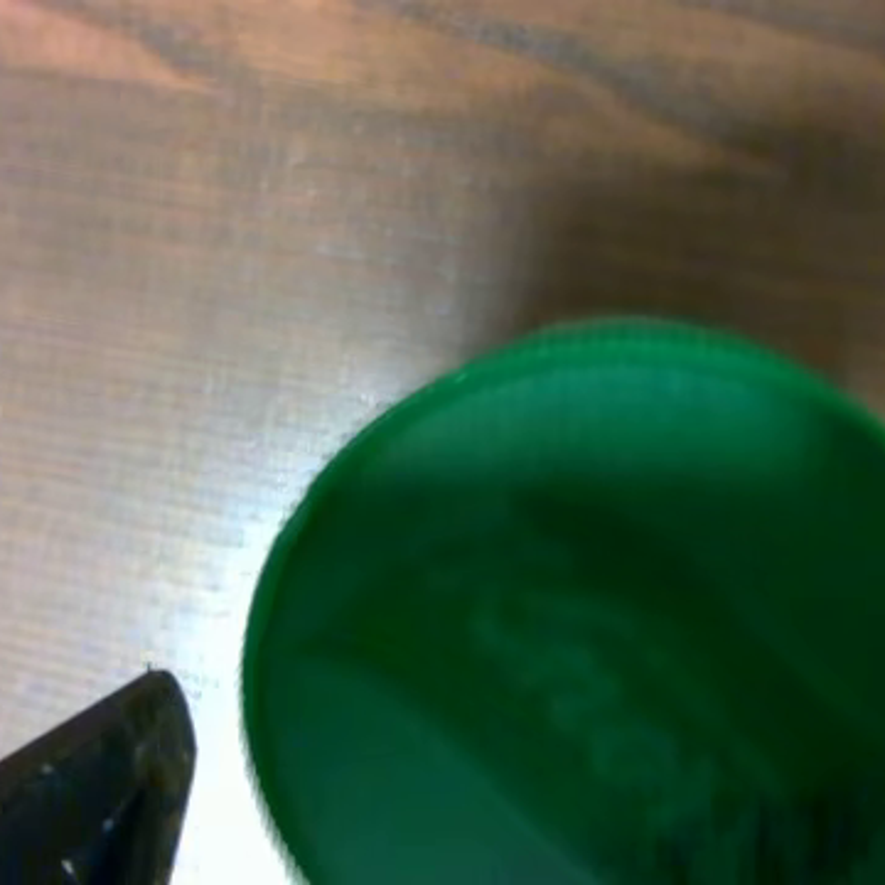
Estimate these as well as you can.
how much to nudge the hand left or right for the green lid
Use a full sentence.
Seen from the wrist camera, the green lid is offset from the fingertips by 0.8 cm to the right.
